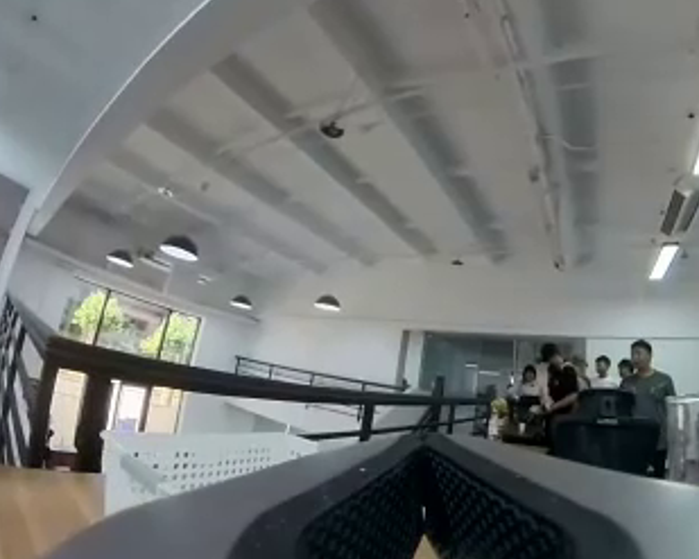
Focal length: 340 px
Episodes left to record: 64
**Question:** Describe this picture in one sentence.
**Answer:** A tilted wide view of a bright indoor space with a white beamed ceiling, hanging dome lamps, dark railings, a white perforated basket and a group of people on the right.

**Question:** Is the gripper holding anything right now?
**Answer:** No, the gripper doesn't appear to be holding anything.

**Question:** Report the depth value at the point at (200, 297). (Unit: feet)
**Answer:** 22.0

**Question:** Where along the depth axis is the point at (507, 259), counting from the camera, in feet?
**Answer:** 18.5

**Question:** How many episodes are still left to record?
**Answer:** 64 episodes

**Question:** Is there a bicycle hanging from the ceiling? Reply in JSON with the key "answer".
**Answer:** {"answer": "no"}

